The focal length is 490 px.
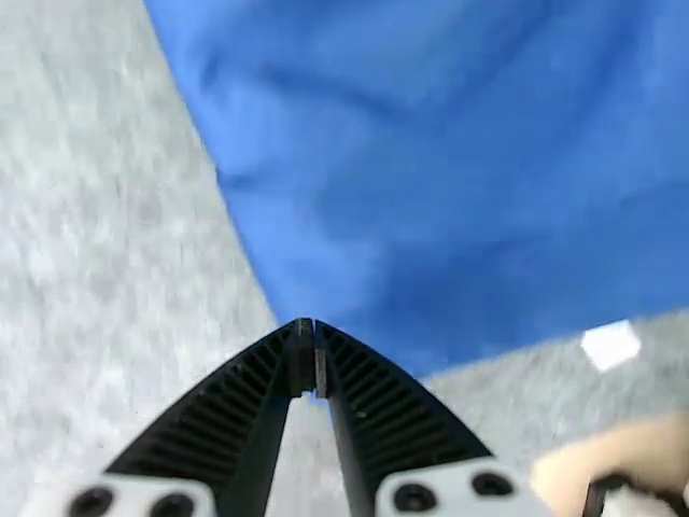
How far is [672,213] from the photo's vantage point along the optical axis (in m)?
0.165

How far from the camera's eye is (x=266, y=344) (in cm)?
11.7

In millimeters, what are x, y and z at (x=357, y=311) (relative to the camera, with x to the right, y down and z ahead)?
(10, 22, 184)

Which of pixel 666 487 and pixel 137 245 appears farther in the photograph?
pixel 666 487

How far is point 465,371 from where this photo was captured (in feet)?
0.640

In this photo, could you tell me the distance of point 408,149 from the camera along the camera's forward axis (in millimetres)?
158

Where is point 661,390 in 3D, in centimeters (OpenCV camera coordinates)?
(13.4, 5.6, 20.0)

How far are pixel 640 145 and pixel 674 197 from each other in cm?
2.3

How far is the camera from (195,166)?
0.528 ft

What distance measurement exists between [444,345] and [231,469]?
0.124m

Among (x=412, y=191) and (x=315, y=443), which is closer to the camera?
(x=412, y=191)

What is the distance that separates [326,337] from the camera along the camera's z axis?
4.83 inches

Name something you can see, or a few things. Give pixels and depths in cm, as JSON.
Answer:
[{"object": "blue shirt", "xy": [452, 162], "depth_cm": 16.0}, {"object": "tag", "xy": [610, 345], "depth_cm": 18.9}]

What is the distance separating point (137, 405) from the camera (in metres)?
0.201

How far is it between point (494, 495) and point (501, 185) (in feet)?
0.365

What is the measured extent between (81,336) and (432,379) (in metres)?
0.138

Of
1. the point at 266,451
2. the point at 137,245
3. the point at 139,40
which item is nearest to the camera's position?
the point at 266,451

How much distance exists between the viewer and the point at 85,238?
0.564 feet
